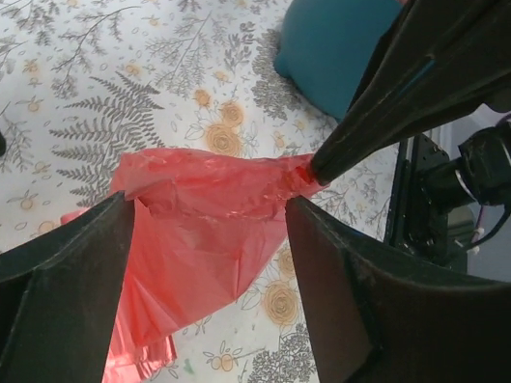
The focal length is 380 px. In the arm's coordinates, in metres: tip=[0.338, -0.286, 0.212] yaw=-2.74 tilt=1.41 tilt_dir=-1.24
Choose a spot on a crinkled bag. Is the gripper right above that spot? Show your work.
Crinkled bag: at (185, 185)
Where the gripper would land: (200, 208)
Offset right in the image ≈ -0.007 m
Offset up in the image ≈ 0.009 m
Image right, in the arm's axes = (cos(yaw), sin(yaw)) = (cos(-2.74), sin(-2.74)) = (-0.920, -0.391)
Image up, in the arm's axes = (-sin(yaw), cos(yaw)) = (0.391, -0.920)
Move = offset right · image right + offset up · image up = -0.007 · (-0.920, -0.391) + 0.009 · (0.391, -0.920) = (0.010, -0.006) m
Target = tip + move = (0.338, -0.286) + (0.010, -0.006) = (0.348, -0.292) m
Length of the move = √(0.010² + (-0.006)²) = 0.012 m
Lined up (within 0.02 m)? 0.012 < 0.02, so yes
